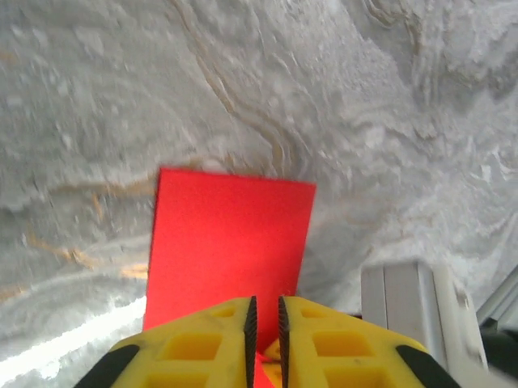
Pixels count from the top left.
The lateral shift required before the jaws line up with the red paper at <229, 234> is 0.020 m left.
